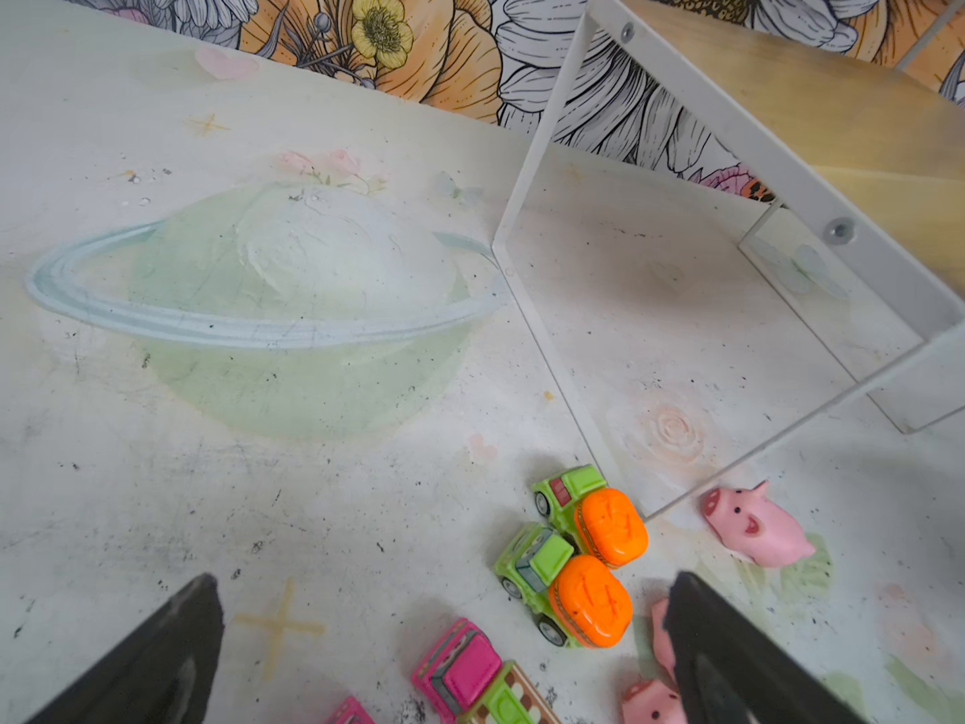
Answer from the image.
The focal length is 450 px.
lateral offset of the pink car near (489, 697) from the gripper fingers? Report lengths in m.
Right 0.015 m
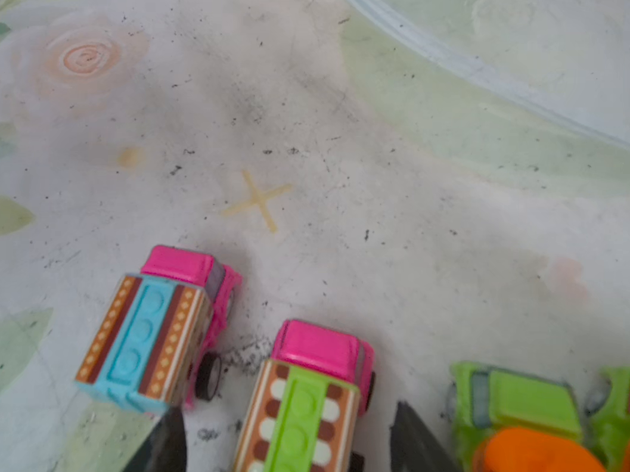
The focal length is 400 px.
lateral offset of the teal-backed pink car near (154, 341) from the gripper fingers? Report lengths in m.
Left 0.032 m
